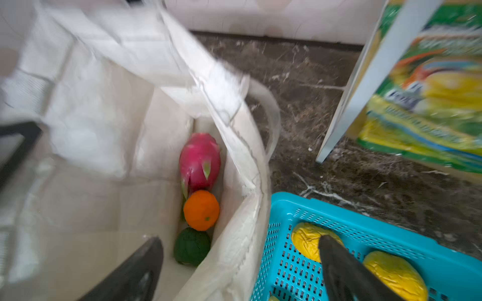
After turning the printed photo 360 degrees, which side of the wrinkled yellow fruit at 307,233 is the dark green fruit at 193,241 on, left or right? left
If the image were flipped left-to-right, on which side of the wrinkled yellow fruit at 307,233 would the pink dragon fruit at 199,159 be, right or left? right
